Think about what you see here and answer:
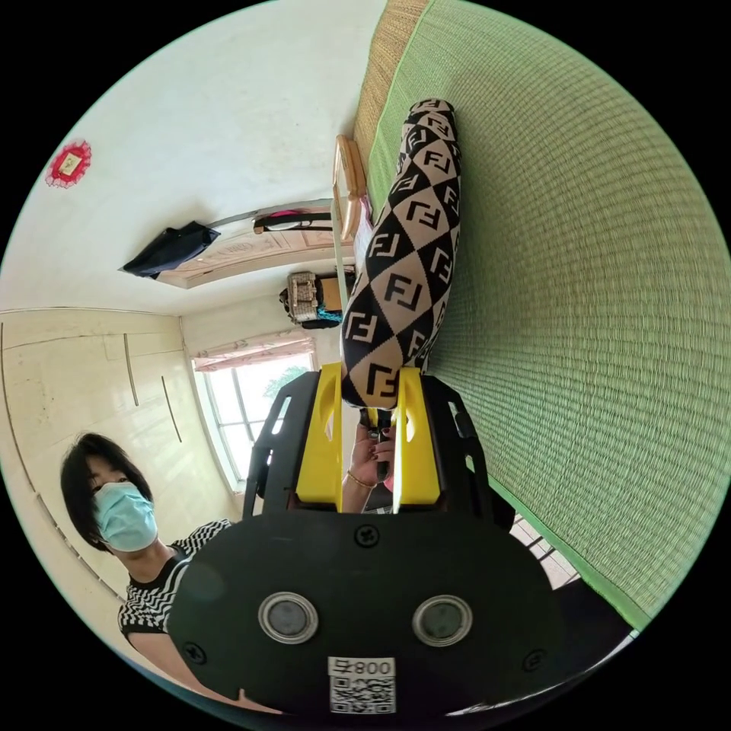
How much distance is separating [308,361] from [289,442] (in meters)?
3.386

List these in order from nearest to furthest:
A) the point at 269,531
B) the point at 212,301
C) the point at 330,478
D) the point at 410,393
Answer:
1. the point at 269,531
2. the point at 330,478
3. the point at 410,393
4. the point at 212,301

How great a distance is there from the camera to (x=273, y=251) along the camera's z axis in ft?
5.911

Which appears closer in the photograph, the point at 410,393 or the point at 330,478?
the point at 330,478

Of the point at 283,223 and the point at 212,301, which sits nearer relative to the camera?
the point at 283,223

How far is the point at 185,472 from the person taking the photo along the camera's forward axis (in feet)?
8.131

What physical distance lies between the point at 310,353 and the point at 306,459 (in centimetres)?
328.5

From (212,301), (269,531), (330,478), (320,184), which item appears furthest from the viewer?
(212,301)

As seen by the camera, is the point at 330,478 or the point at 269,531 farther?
the point at 330,478

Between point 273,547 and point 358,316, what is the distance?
107mm

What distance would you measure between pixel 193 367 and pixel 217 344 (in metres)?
0.695

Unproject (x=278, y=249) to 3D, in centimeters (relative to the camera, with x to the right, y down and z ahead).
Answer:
(-85.8, -122.0, 176.8)

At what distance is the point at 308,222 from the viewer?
1.148 m

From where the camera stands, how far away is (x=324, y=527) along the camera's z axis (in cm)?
4.6

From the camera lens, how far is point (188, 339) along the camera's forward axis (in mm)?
2902

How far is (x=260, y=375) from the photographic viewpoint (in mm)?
3377

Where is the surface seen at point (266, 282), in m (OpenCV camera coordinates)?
(-1.266, -1.176, 2.398)

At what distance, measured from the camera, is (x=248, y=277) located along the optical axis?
2.112 m

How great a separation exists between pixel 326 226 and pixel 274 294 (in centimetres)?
204.6

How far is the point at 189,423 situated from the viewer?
9.527ft

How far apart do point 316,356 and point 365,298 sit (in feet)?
10.616

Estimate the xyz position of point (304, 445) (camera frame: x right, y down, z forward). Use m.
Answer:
(-0.023, 0.026, 0.074)

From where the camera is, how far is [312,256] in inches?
79.27
